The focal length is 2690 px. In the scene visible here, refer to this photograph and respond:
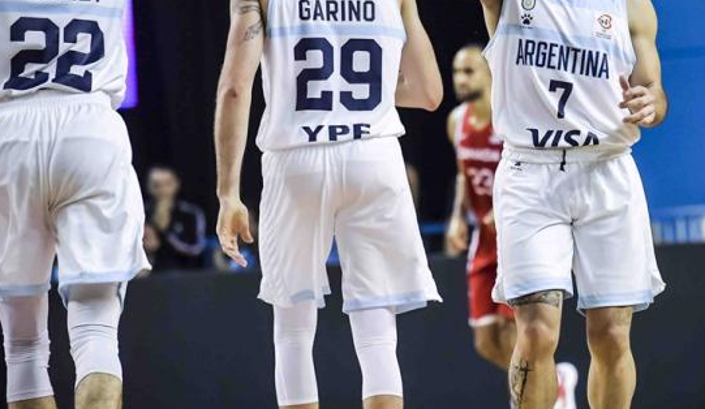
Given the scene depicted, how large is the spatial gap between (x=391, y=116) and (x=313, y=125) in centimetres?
35

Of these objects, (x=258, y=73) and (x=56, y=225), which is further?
(x=258, y=73)

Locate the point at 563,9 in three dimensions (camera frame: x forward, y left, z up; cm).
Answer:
(1004, -79, 73)

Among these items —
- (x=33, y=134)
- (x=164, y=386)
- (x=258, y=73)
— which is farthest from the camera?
(x=258, y=73)

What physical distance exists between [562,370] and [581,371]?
141cm

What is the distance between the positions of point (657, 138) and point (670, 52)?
75 centimetres

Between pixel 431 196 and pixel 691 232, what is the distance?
87.9 inches

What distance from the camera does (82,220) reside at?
27.2 ft

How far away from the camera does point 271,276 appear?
9.66m

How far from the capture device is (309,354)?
31.7ft

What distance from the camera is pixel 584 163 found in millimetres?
9972

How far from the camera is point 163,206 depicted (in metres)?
19.0

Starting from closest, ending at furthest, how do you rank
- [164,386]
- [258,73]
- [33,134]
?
[33,134] < [164,386] < [258,73]

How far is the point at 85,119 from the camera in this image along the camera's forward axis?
8.38m

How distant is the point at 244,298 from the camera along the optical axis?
16.9 metres

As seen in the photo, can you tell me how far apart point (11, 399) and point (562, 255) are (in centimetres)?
215

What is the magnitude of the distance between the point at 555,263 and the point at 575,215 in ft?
0.81

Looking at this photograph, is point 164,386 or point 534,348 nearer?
point 534,348

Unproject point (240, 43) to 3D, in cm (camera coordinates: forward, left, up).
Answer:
(953, 40, 57)

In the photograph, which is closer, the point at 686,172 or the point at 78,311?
the point at 78,311

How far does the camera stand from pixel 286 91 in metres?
9.63

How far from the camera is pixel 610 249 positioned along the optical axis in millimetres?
9907

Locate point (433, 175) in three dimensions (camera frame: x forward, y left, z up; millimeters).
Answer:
(22790, -685, 249)
